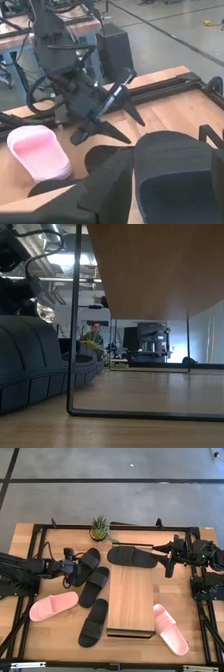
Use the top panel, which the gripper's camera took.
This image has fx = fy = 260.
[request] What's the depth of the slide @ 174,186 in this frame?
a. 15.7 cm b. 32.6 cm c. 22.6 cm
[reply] c. 22.6 cm
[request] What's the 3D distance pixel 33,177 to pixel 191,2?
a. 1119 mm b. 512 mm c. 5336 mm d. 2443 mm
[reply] c. 5336 mm
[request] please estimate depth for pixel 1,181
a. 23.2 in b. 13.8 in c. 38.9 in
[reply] a. 23.2 in
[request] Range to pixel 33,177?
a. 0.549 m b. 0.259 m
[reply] a. 0.549 m
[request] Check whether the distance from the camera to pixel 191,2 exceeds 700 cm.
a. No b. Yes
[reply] a. No
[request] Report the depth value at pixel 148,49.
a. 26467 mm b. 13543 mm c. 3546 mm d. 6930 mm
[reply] c. 3546 mm
